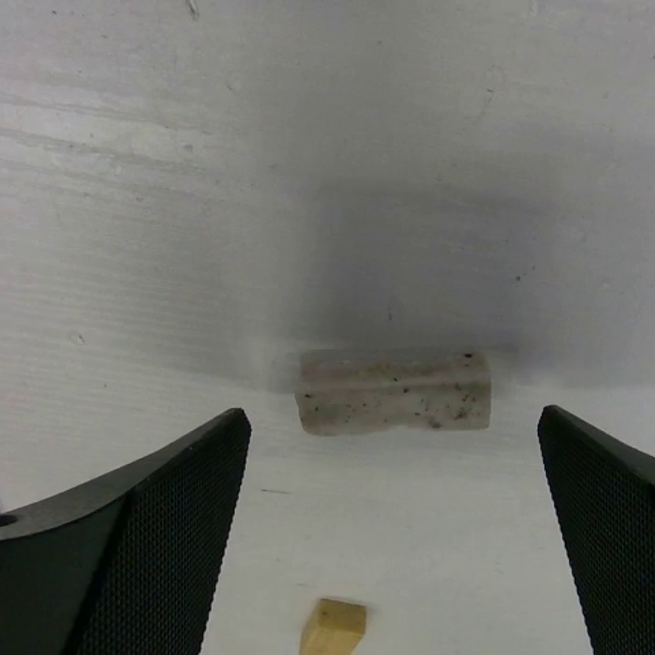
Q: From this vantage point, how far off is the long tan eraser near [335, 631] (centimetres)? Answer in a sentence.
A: It's roughly 23.0 centimeters from the lens.
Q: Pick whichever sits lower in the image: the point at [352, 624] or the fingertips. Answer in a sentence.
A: In the image, the point at [352, 624] appears lower than the fingertips.
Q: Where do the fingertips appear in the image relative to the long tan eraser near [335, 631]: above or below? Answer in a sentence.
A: The fingertips appear above the long tan eraser near [335, 631] in the image.
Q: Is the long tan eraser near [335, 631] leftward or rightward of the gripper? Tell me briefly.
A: Confirmed: left.
